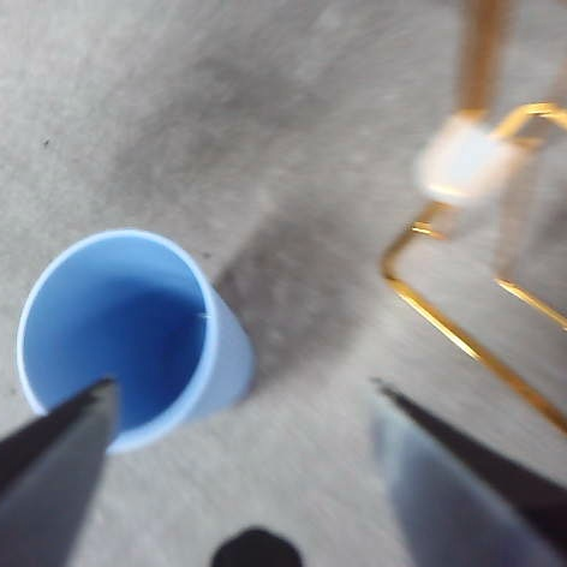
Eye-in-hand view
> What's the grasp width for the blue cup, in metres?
Side to side, the width of the blue cup is about 0.083 metres.
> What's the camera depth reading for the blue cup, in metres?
The distance between the lens and the blue cup is 0.266 metres.
